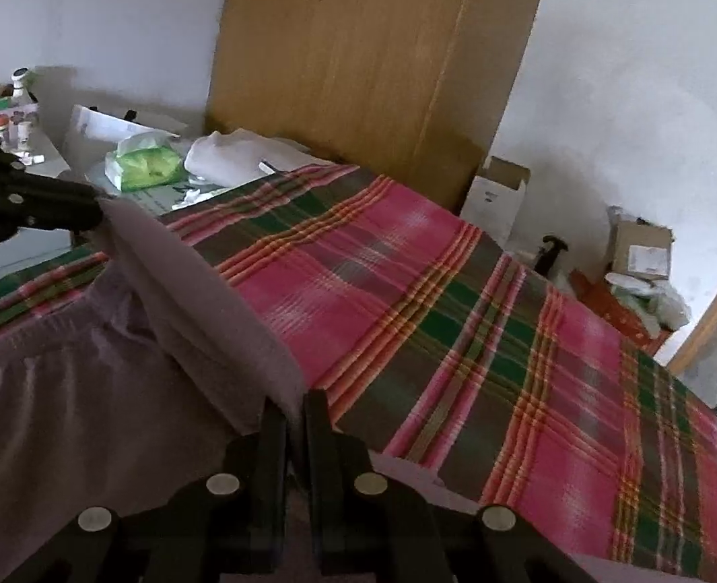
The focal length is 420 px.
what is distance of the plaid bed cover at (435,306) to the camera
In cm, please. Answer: 39.8
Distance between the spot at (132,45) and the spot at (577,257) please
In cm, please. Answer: 155.8
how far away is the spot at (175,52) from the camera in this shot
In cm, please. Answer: 107.3
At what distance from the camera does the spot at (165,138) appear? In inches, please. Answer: 26.4
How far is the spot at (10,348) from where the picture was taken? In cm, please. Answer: 19.2
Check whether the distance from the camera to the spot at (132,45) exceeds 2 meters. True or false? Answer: false
